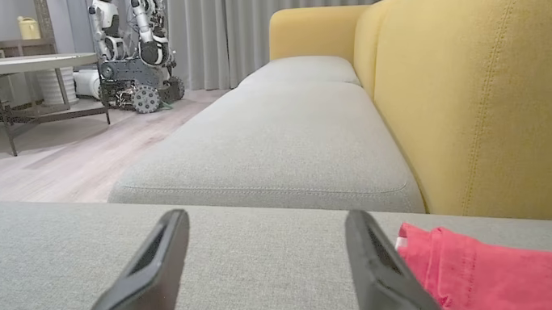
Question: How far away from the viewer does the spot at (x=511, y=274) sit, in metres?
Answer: about 0.208 metres

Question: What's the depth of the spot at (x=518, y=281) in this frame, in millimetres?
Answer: about 206 millimetres

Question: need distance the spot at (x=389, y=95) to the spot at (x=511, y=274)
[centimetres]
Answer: about 102.1 centimetres

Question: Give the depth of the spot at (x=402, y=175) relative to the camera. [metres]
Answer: about 0.699 metres

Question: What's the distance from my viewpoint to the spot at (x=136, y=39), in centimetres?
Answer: about 305.3 centimetres

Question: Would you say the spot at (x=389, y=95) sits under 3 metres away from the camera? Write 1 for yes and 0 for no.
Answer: 1

